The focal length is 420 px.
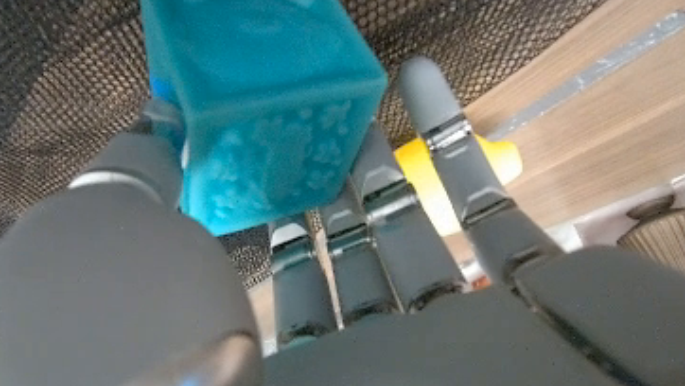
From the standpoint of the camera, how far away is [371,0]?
6.63 inches

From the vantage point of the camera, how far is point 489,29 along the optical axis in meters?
0.195

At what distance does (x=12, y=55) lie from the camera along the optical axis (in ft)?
0.471

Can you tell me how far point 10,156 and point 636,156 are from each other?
441mm

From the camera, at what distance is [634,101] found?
0.296 metres

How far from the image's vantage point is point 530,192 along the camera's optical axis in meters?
0.406

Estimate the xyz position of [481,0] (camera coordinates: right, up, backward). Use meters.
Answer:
(0.053, 0.070, -0.181)

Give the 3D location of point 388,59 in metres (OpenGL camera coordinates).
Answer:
(0.019, 0.056, -0.200)

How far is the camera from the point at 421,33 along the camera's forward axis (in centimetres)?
18.9

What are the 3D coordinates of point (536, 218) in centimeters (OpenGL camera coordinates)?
(19.8, -2.6, -47.8)

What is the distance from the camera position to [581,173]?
0.390 meters

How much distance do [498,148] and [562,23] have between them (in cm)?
6.7

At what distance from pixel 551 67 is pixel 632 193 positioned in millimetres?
288

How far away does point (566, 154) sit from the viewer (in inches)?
13.65

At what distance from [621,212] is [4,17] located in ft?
1.743

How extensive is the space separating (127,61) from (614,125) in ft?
1.030

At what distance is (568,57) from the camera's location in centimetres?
24.0

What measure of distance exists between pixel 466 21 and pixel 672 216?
1.220 ft
